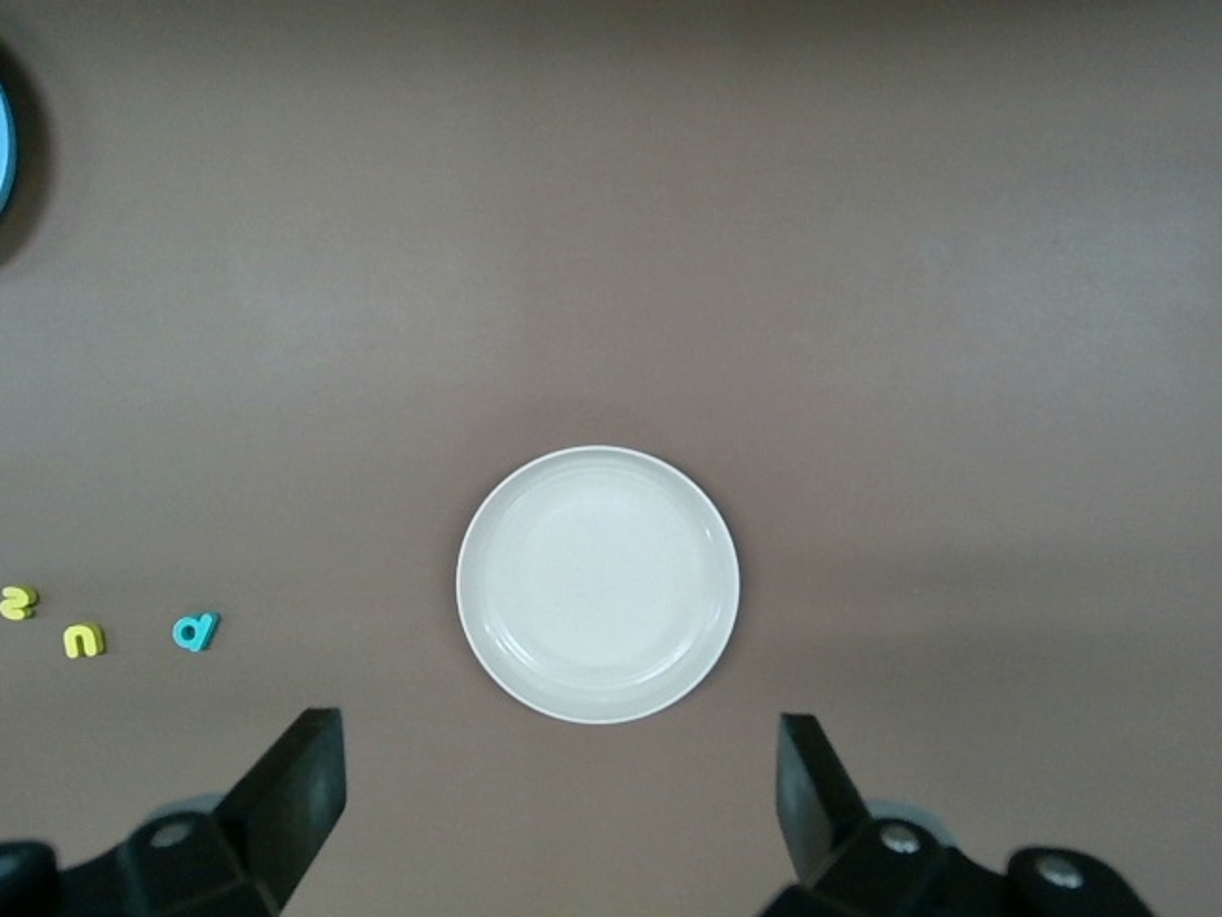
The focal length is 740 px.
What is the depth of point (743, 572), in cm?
53.4
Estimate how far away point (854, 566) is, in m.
0.53
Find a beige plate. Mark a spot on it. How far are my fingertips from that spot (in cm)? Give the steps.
Where the fingertips would meet: at (567, 730), depth ≈ 16.4 cm
Beige plate: at (598, 583), depth ≈ 53.3 cm
Ahead = object depth − fingertip depth = 53.3 − 16.4 = 36.9 cm
Right of the fingertips ≈ -0.2 cm
Down from the fingertips ≈ 2.8 cm
Straight-line distance = √(ahead² + right² + down²) = √(36.9² + (-0.2)² + 2.8²) = 37.0 cm
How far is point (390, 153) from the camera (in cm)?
52.1
